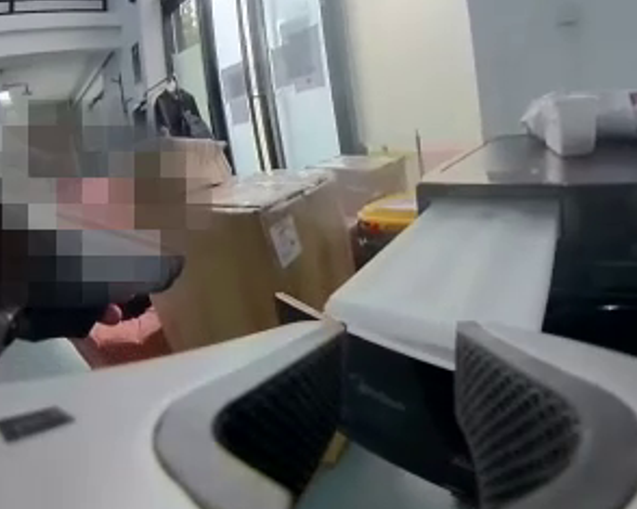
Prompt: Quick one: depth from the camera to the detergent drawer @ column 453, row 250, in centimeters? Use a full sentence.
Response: From the viewpoint of this photo, the detergent drawer @ column 453, row 250 is 32.0 cm away.

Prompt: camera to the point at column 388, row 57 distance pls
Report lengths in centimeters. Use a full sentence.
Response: Seen from the camera, the point at column 388, row 57 lies at a depth of 153.0 cm.

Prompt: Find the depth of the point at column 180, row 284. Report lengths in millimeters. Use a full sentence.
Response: The point at column 180, row 284 is at a depth of 867 mm.

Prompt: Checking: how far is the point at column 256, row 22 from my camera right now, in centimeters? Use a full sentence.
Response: Measured from the camera, the point at column 256, row 22 is 211.4 cm away.

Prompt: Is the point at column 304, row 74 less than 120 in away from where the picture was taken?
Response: Yes.

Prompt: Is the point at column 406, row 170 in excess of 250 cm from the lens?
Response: No.

